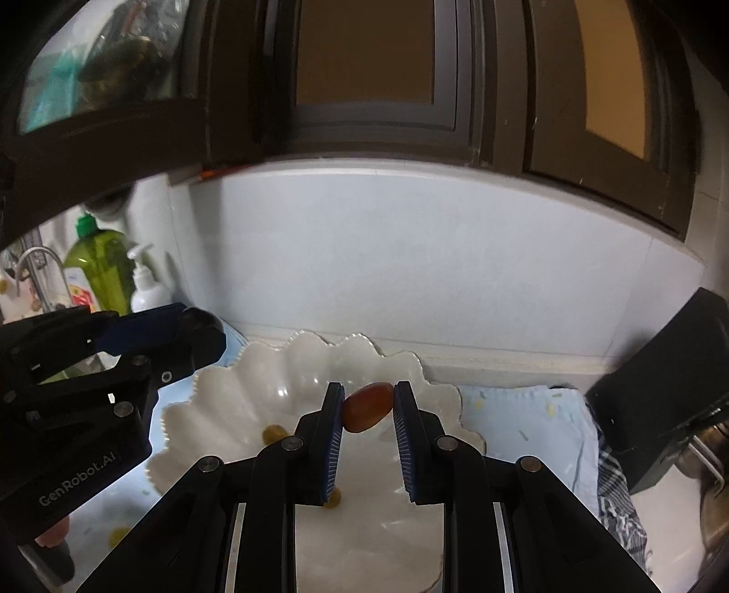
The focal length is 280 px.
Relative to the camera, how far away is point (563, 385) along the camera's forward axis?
30.3cm

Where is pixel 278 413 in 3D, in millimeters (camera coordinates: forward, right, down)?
(286, -99, 110)

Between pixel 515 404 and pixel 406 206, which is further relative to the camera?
pixel 515 404

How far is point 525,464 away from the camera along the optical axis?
0.210 ft

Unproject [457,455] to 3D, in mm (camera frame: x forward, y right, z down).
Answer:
(71, 26, 41)

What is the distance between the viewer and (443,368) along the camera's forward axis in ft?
1.046

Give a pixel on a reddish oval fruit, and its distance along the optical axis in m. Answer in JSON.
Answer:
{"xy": [367, 407], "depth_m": 0.113}

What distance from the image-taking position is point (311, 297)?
309 mm

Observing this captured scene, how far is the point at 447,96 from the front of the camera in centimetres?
28.3

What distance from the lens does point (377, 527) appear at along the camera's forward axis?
0.614 feet

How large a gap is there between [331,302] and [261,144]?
0.741 feet

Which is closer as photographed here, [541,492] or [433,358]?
[541,492]

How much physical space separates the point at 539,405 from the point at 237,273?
0.391 meters

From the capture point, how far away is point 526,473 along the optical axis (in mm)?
61

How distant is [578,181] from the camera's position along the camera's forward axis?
0.241 m

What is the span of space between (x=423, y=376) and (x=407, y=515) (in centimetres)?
13.8

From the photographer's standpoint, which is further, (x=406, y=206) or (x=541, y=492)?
(x=406, y=206)

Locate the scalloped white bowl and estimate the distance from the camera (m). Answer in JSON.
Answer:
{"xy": [237, 402], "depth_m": 0.272}

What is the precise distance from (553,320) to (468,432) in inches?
6.89
